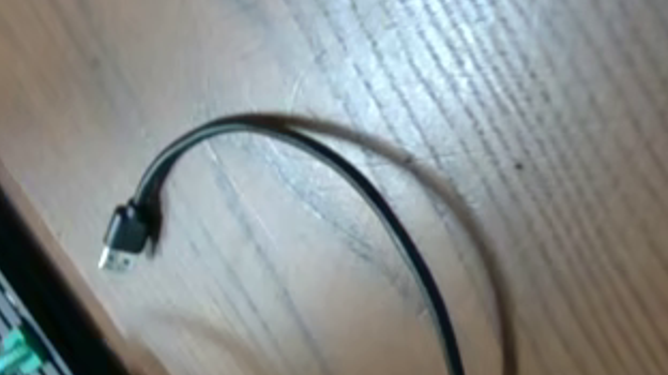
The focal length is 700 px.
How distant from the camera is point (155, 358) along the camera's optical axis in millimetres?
330

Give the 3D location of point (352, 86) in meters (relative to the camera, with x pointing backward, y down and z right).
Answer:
(-0.197, -0.028, 0.006)

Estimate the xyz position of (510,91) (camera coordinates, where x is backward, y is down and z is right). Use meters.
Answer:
(-0.168, -0.023, 0.043)

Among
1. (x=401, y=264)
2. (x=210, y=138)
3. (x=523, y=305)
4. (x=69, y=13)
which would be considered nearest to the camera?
(x=523, y=305)

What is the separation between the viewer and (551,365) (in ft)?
0.626

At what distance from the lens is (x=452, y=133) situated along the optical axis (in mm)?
182

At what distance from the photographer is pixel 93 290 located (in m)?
0.337

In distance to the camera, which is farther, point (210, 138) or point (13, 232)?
point (13, 232)

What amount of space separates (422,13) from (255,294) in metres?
0.131

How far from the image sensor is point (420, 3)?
0.174m

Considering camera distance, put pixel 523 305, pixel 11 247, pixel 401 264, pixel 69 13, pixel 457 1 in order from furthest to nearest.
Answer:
pixel 11 247, pixel 69 13, pixel 401 264, pixel 523 305, pixel 457 1

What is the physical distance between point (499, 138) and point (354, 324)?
92 millimetres

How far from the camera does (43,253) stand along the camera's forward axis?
13.73 inches

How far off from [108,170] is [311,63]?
123mm

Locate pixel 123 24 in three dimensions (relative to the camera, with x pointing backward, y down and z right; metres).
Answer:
(-0.246, -0.054, -0.070)

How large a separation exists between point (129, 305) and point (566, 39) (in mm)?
239

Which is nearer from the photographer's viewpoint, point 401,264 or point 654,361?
point 654,361

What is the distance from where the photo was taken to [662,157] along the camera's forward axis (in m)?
0.150

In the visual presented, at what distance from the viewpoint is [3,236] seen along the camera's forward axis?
35.0 centimetres

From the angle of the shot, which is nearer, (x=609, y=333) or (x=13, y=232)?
(x=609, y=333)

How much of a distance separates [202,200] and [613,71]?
15.7 cm

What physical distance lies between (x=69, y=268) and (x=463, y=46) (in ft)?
0.798

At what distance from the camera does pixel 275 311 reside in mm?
259
